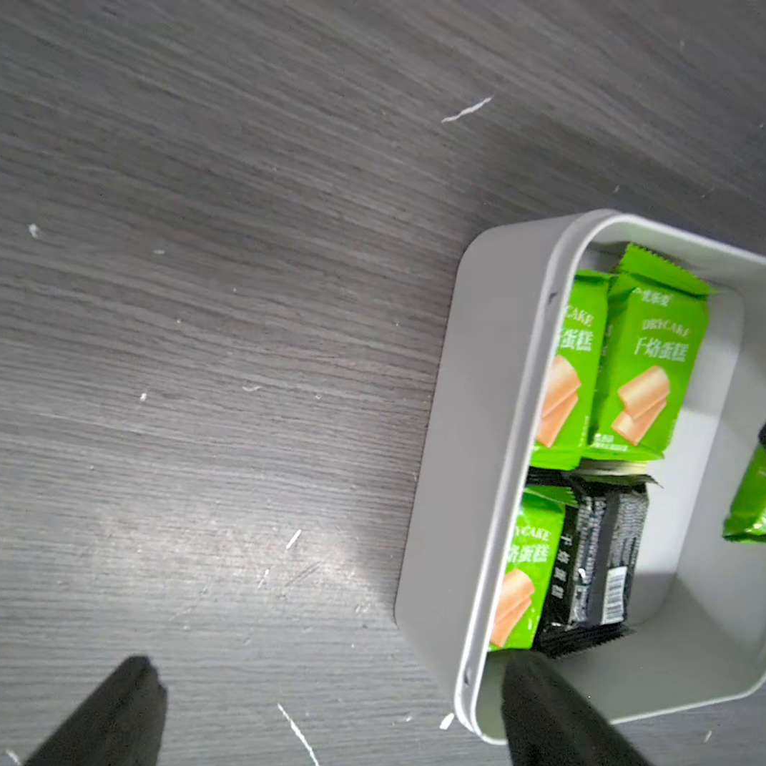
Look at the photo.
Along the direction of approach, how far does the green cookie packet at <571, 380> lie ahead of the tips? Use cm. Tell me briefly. Approximately 10.9 centimeters.
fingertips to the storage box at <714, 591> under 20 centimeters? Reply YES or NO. NO
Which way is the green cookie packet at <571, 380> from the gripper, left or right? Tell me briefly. Right, as far as I can tell.
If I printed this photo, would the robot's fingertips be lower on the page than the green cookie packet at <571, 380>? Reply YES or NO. YES.
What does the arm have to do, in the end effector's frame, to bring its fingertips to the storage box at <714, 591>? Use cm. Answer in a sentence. Go 21.4 centimeters to the right, 10.7 centimeters down and 12.8 centimeters forward.
